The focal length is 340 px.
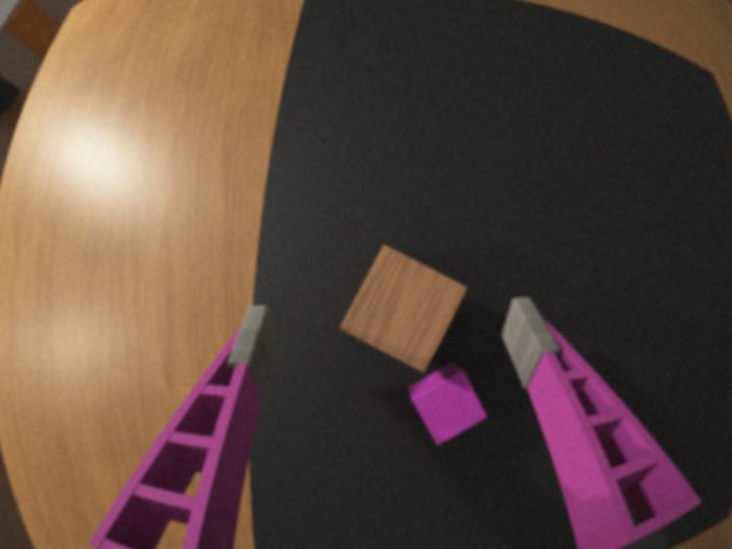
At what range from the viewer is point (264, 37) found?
179 mm

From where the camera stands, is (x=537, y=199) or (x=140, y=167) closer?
(x=537, y=199)

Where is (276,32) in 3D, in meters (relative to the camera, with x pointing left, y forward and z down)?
(0.058, 0.178, -0.159)

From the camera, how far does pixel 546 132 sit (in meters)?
0.156

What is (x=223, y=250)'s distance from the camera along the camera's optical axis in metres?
0.161

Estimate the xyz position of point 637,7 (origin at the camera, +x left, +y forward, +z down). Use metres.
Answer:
(-0.249, 0.168, -0.244)

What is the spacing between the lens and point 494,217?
15.2cm

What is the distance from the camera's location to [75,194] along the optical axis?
0.176m

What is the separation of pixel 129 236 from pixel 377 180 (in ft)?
0.484

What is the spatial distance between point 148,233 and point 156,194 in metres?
0.023

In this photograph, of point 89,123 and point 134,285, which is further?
point 89,123

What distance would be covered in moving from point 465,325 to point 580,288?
0.063 meters

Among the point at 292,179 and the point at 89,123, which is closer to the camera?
the point at 292,179

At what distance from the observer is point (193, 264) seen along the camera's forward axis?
0.529 ft

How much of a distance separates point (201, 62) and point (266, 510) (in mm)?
275

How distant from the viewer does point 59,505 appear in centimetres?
14.7

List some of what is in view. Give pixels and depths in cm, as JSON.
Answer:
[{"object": "cube", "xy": [403, 307], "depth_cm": 11.7}]

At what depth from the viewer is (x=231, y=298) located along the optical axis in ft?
0.516
